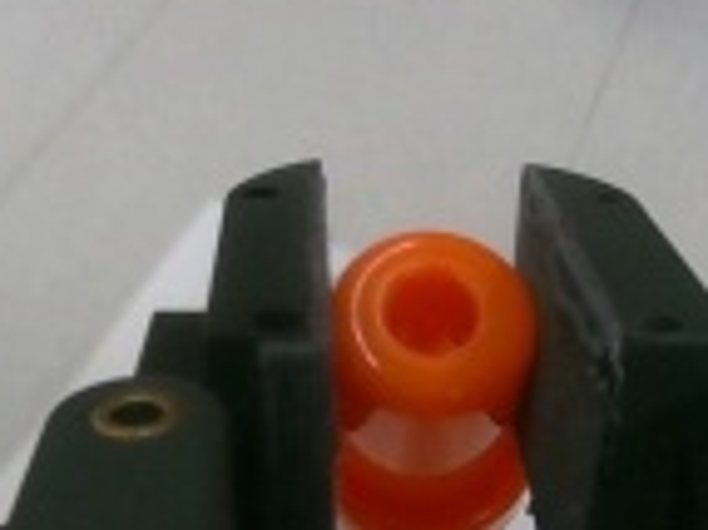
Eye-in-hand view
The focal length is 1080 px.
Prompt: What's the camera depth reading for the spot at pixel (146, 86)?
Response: 21.4 cm

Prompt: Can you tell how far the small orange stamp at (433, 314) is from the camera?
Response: 9.8 cm

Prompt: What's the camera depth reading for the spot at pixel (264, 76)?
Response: 21.8 cm

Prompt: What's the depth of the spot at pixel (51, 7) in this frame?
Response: 22.9 cm

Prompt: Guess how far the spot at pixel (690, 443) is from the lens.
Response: 8.0 cm

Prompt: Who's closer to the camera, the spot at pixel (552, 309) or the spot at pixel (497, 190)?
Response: the spot at pixel (552, 309)

